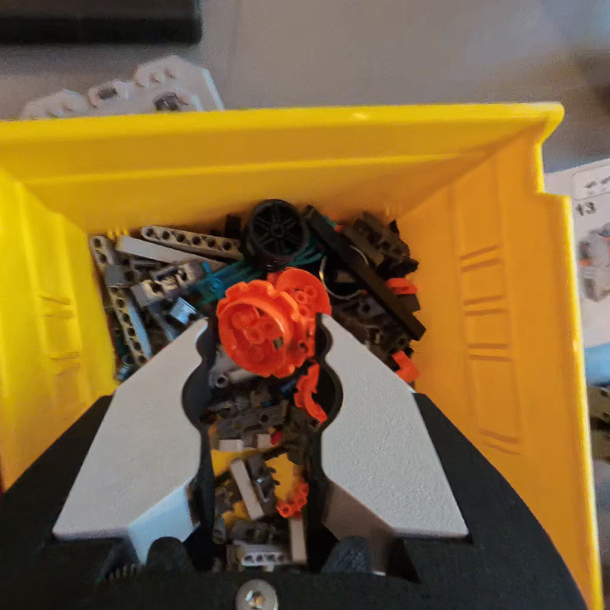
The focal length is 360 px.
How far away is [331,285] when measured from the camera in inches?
8.30

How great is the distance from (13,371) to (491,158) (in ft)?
0.693

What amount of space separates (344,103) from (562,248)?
16.0 centimetres

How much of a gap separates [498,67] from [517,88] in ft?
0.063

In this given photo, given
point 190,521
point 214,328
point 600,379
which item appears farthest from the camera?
point 600,379

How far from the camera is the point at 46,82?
204 millimetres

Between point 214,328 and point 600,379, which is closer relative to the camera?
point 214,328

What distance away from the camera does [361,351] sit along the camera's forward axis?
4.39 inches

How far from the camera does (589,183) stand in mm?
280

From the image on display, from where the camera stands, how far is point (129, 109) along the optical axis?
7.15 inches

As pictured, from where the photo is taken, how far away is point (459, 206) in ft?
0.664

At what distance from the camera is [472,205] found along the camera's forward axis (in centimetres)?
19.5

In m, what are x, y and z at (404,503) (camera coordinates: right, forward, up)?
(0.018, 0.065, -0.038)

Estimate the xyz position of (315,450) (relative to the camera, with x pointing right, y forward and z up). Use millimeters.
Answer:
(2, 75, -32)

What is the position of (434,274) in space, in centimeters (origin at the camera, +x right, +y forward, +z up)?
(7.3, 22.0, 1.5)

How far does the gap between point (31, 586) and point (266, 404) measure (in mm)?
169

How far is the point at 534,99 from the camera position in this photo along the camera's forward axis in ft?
0.948

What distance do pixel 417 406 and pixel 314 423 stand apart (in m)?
0.130

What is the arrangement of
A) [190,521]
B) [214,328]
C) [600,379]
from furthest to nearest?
[600,379] > [214,328] > [190,521]

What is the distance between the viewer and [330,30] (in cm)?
25.4

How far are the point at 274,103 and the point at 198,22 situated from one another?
0.184ft

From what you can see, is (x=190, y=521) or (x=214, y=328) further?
(x=214, y=328)
